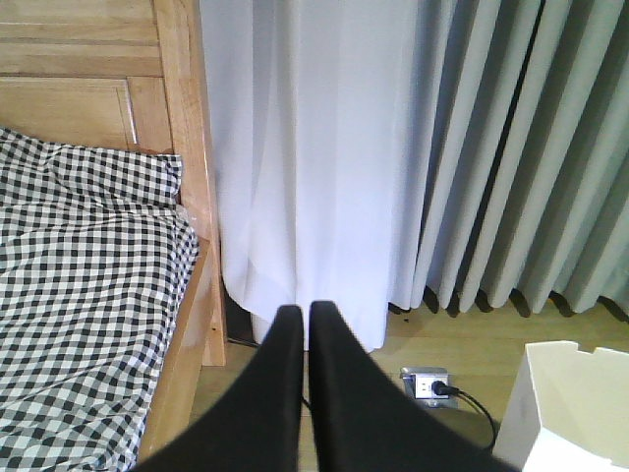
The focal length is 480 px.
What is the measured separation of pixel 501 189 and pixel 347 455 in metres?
1.269

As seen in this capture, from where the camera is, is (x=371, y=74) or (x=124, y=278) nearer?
(x=124, y=278)

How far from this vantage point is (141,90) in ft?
2.942

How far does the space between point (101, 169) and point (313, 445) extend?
75.8 centimetres

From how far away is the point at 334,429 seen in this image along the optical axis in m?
0.069

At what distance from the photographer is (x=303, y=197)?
3.466 feet

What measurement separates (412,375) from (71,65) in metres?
1.045

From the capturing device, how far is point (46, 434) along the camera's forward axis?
506 mm

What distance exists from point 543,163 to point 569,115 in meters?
0.127

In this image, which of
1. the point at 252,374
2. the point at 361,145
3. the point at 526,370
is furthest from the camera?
the point at 361,145

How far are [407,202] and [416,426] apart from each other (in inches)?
47.12

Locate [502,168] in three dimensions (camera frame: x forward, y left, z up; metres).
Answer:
(1.192, -0.486, 0.114)

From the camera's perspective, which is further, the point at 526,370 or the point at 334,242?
the point at 334,242

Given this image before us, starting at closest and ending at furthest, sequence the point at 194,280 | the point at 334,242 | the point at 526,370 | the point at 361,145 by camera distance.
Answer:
the point at 526,370, the point at 194,280, the point at 361,145, the point at 334,242

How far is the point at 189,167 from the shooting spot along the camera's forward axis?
0.971 m

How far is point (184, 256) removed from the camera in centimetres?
89.4

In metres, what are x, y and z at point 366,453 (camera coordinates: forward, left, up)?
(0.061, -0.008, -0.030)

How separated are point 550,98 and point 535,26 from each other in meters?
0.206

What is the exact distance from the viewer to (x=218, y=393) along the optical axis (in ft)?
4.036

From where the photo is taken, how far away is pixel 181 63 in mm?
863

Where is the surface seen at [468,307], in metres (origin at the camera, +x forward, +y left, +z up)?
(1.437, -0.485, -0.270)

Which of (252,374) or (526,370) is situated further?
(526,370)

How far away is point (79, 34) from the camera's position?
2.754 ft
